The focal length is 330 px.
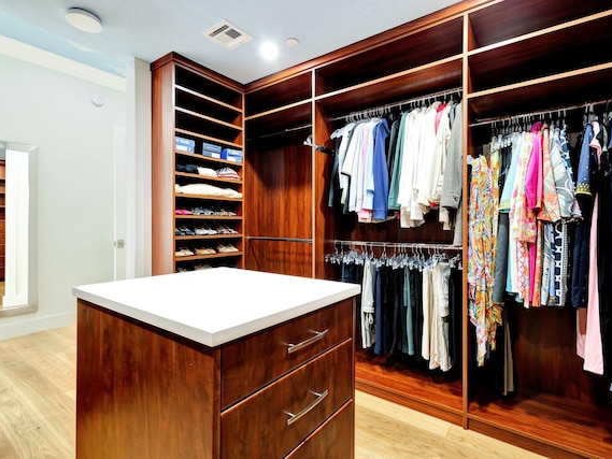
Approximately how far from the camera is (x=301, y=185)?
2998 mm

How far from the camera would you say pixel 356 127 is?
7.75 feet

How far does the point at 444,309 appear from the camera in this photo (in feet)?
6.56

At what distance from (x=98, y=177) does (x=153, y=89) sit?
165 cm

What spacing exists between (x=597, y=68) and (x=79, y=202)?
431 centimetres

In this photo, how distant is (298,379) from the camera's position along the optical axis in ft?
3.01

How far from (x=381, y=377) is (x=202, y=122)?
244cm

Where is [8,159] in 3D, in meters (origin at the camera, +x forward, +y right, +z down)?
(3.10, -2.79, -0.65)

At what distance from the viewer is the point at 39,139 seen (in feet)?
10.7

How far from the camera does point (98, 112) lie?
366 cm

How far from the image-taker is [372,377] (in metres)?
2.23

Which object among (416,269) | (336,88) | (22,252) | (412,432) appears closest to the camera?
(412,432)

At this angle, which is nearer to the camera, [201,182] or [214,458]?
[214,458]

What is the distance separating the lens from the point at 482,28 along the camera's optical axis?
1935mm

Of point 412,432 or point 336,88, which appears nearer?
point 412,432

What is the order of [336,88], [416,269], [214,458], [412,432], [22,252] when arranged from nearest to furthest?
1. [214,458]
2. [412,432]
3. [416,269]
4. [336,88]
5. [22,252]

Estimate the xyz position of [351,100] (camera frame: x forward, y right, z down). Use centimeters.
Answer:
(245, 33, -95)

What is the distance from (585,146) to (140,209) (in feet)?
9.22

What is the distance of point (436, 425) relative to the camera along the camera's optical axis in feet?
6.05

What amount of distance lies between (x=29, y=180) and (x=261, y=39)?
2679 millimetres

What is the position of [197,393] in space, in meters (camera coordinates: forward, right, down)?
(0.73, -0.24, 0.37)

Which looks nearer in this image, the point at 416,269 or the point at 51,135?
the point at 416,269

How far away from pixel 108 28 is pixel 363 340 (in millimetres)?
2675
